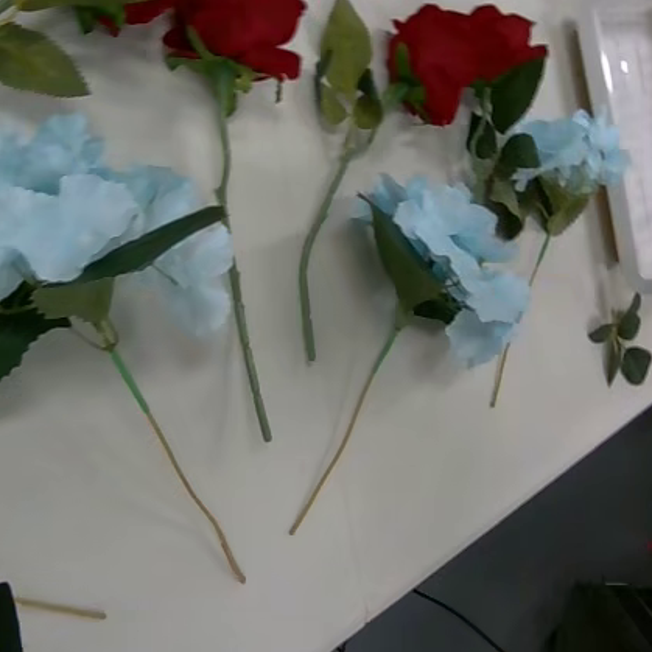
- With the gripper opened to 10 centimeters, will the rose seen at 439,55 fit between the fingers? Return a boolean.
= true
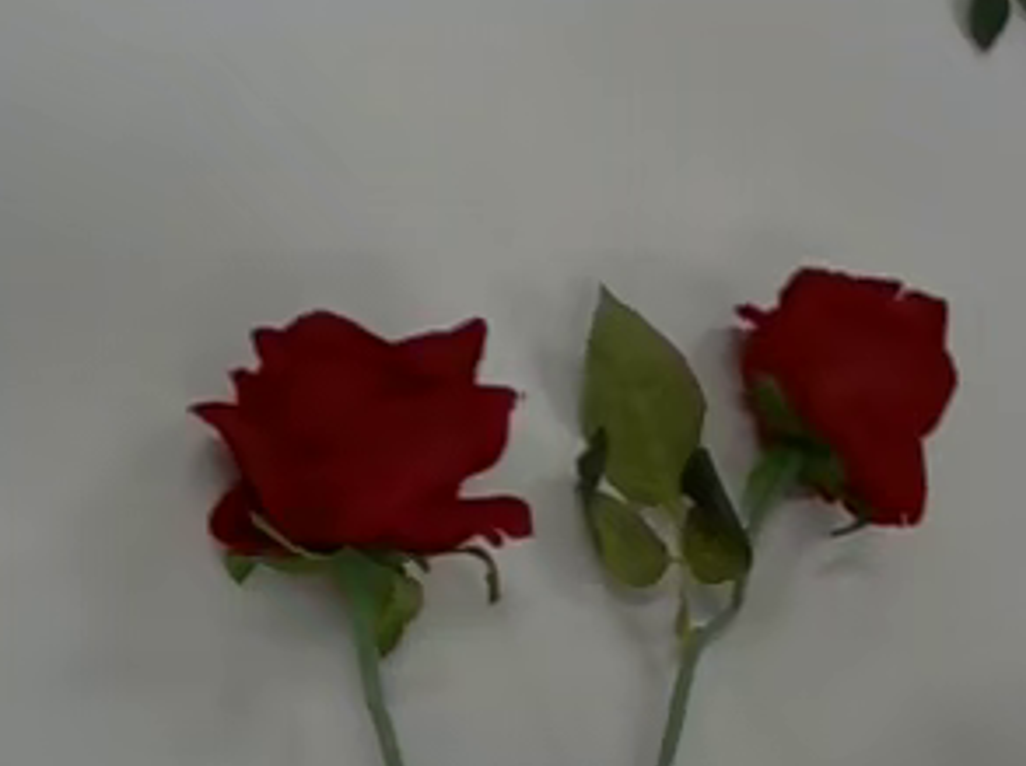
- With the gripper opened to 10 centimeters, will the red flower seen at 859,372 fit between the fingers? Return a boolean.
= true
